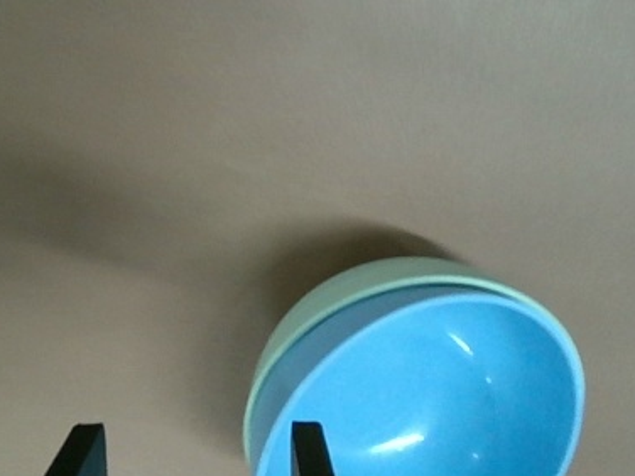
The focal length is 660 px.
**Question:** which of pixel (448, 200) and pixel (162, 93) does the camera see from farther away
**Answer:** Pixel (448, 200)

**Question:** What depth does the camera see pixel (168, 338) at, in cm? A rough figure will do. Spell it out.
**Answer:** Twenty-nine centimetres

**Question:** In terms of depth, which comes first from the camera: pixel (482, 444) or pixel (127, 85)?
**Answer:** Pixel (127, 85)

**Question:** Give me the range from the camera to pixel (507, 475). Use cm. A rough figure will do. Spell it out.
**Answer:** Twenty-nine centimetres

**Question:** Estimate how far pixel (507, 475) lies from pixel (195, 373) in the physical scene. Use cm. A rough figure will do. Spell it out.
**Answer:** Fourteen centimetres

